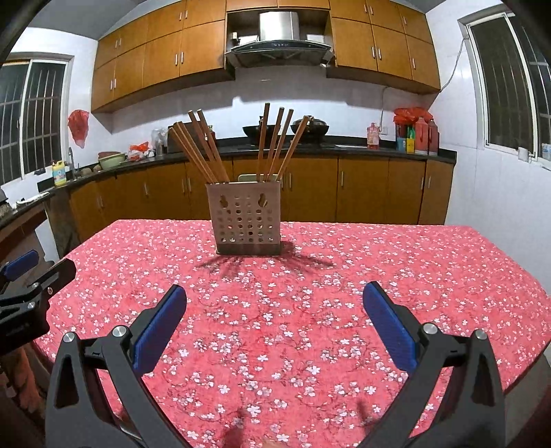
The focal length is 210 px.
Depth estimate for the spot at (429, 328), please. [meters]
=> ~0.061 m
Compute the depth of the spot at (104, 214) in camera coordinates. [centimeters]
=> ~138.5 cm
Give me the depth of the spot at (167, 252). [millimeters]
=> ~419 mm
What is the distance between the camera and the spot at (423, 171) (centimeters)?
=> ~141.9 cm
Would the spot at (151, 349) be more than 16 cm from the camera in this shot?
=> No
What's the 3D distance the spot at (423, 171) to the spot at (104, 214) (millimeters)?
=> ~2712 mm
